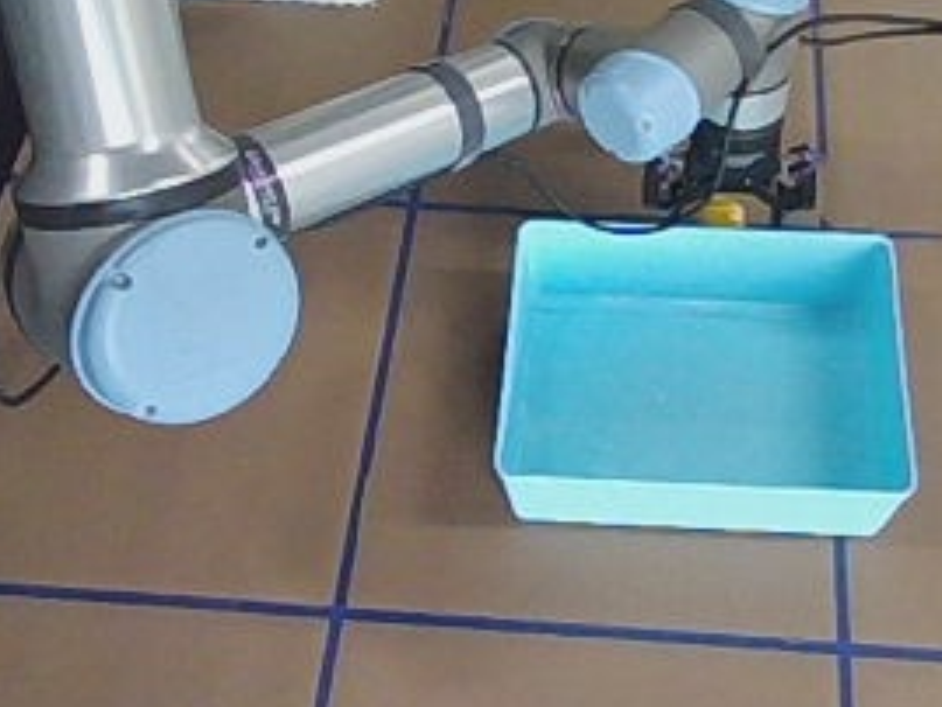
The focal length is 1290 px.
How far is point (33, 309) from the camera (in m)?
0.703
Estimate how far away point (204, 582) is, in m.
1.038
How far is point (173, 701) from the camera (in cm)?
98.4
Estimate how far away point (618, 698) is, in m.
0.985
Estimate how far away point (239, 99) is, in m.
1.336
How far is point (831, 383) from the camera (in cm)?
113.7
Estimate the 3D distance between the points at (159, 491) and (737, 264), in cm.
53.3
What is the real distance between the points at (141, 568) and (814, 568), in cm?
54.2
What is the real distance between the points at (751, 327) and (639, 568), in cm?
25.1
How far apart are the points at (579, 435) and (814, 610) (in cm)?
24.0
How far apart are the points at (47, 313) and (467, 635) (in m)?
0.467
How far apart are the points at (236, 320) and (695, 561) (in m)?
0.509
